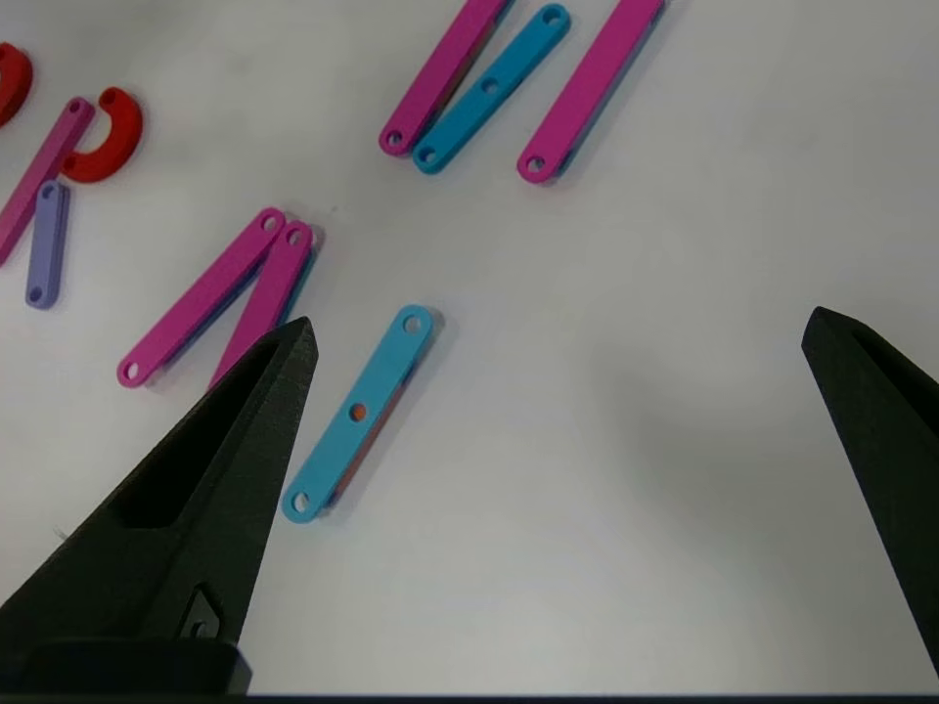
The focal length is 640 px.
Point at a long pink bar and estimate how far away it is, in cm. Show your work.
Pixel: (235, 262)
Edges: (123, 384), (283, 213)
Size in the image = sqrt((283 - 123)**2 + (384 - 213)**2) = 234 px
True size ~ 12.9 cm
Distance = focal length * true size / size in the image = 640 * 12.9 / 234 = 35.3 cm
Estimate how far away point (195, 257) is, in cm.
37.1
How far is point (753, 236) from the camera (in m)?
0.291
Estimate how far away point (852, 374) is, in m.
0.107
